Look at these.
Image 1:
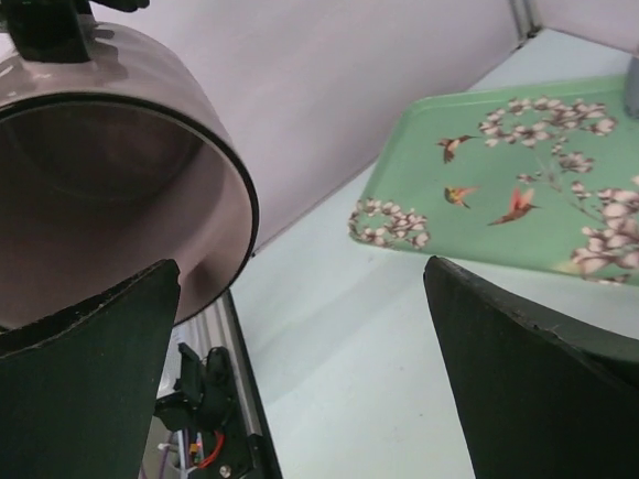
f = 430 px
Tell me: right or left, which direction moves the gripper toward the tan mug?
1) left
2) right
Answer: 1
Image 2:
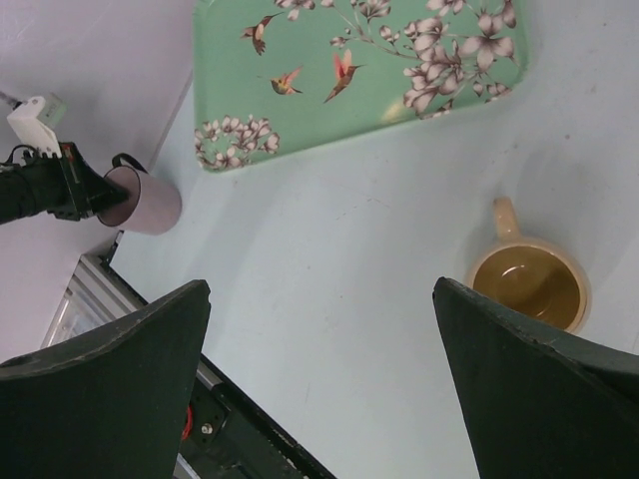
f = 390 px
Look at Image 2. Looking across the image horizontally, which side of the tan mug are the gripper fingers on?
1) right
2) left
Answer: 2
